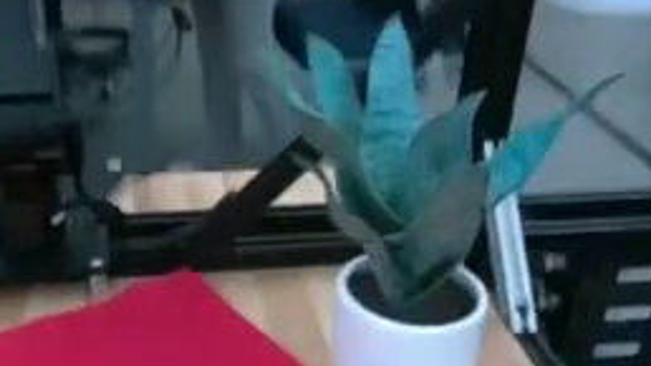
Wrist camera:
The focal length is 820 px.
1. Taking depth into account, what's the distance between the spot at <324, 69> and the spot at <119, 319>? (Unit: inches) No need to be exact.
Approximately 9 in.
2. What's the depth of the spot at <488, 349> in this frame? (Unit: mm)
Approximately 605 mm.
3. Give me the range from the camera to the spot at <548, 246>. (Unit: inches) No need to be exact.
Approximately 29 in.
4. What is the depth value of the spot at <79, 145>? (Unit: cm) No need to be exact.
Approximately 60 cm.
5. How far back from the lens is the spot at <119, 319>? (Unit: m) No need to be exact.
Approximately 0.58 m.
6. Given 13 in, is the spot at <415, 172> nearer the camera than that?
No.
